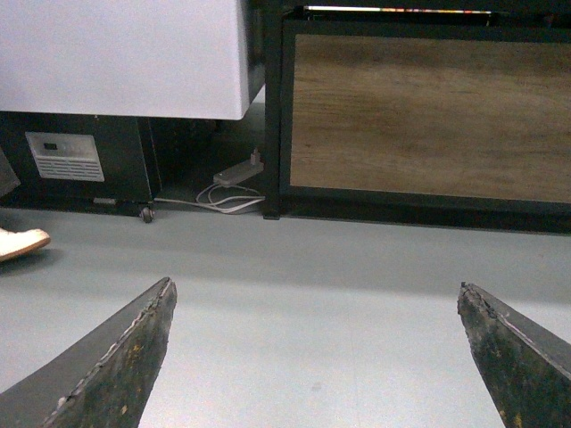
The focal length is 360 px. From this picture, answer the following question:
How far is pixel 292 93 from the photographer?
887 millimetres

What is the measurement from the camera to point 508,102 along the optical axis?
2.803ft

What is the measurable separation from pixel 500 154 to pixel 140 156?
0.975m

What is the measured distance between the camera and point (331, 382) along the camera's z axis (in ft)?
2.206

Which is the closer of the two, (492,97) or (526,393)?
(526,393)

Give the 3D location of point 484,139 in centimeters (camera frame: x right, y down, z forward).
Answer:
(51.3, -20.1, 90.6)

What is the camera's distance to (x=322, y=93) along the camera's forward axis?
2.897ft

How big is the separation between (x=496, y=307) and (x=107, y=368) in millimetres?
87

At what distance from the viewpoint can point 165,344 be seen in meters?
0.093

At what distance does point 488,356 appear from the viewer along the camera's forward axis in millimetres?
86

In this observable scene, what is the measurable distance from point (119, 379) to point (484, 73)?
38.50 inches

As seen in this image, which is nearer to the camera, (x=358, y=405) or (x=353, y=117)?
(x=358, y=405)

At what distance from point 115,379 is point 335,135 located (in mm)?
915

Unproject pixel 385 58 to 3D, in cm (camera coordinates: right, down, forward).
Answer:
(23.7, -37.4, 83.0)

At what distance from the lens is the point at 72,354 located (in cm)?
6.8

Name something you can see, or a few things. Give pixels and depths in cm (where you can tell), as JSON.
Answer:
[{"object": "shelf", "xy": [429, 115], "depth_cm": 88.7}, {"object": "white shoe", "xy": [19, 243]}]

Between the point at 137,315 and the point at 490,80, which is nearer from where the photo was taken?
the point at 137,315

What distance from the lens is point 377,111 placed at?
0.893 meters
